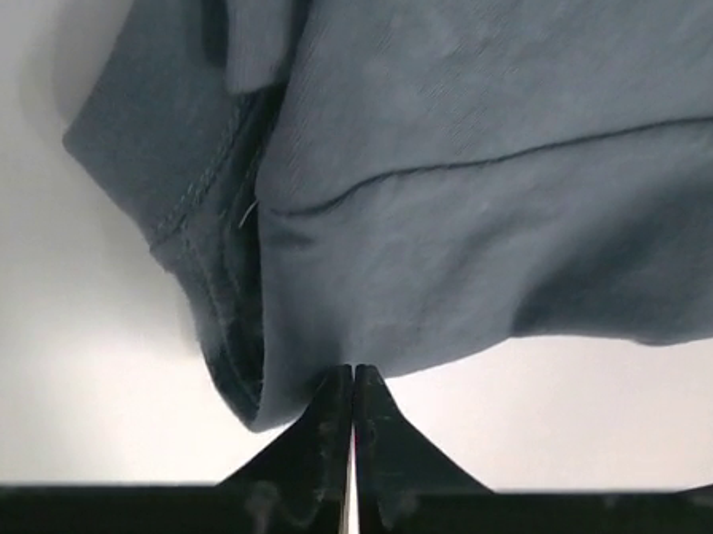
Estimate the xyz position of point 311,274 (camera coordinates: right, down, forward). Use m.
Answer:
(-0.009, 0.001, 0.128)

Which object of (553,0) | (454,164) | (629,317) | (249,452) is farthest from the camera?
(249,452)

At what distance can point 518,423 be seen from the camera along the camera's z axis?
0.806 ft

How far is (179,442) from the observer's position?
185 millimetres

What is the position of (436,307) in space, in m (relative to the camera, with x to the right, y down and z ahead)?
(0.020, 0.010, 0.157)

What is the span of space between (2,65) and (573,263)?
0.445 ft

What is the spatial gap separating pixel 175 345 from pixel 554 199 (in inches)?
3.90

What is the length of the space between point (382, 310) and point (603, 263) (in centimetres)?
6.4

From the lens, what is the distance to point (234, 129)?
109 mm

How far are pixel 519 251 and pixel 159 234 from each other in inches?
3.41

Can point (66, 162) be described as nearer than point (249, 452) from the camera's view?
Yes

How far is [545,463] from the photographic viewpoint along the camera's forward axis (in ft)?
0.935

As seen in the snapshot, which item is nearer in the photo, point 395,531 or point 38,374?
point 395,531

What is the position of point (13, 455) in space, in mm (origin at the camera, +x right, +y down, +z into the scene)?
(-94, 52, 167)

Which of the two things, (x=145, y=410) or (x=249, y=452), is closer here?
(x=145, y=410)

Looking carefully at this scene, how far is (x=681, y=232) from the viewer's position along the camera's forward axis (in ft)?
0.530

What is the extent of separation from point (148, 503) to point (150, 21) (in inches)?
3.28

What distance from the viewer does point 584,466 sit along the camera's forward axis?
30.4 centimetres

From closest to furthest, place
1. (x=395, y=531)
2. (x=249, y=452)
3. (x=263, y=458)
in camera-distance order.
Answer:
(x=395, y=531) < (x=263, y=458) < (x=249, y=452)

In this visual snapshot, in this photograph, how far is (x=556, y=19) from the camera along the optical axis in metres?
0.112

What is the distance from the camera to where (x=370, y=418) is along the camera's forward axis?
0.346 ft

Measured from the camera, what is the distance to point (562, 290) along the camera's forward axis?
0.172 m

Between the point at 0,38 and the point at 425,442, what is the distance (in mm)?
90
